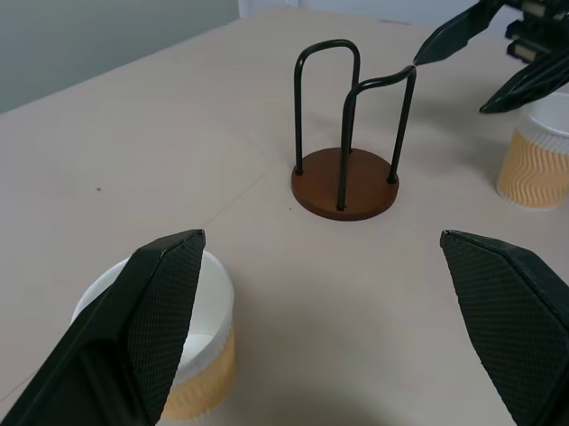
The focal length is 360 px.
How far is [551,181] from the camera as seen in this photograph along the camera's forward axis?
0.295 m

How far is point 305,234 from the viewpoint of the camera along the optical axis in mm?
314

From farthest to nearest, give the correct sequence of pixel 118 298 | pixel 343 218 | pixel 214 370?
pixel 343 218
pixel 214 370
pixel 118 298

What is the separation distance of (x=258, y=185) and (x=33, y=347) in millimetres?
228

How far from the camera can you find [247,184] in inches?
14.50

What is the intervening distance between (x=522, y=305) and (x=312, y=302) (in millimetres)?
204

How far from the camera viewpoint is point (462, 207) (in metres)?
0.327

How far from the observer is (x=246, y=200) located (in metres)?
0.350

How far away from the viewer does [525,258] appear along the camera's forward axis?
0.244ft

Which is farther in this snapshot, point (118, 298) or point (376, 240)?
point (376, 240)

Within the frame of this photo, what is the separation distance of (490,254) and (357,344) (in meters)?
0.178

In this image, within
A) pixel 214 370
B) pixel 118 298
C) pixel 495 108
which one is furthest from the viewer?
pixel 495 108

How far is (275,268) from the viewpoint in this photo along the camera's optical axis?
0.289 metres

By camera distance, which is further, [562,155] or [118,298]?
[562,155]

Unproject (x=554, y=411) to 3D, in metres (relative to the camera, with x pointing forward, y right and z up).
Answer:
(0.063, 0.048, -0.036)

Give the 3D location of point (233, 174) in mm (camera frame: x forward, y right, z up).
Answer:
(381, -55, 41)

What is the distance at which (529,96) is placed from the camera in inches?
9.39

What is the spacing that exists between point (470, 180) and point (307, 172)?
0.161 meters

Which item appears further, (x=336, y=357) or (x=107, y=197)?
(x=107, y=197)

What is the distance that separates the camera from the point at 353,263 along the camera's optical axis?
288mm

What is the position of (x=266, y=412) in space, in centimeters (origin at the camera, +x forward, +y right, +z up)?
(21.2, -1.1, -12.1)

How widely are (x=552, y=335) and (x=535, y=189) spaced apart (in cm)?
30.1
